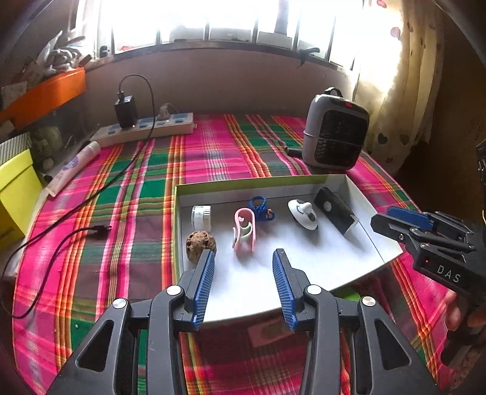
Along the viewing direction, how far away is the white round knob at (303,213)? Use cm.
20.4
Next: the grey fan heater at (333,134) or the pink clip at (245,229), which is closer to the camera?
pink clip
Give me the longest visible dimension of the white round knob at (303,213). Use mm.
41
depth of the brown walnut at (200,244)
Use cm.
15.8
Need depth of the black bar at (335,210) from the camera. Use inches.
8.6
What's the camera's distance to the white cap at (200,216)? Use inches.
7.2
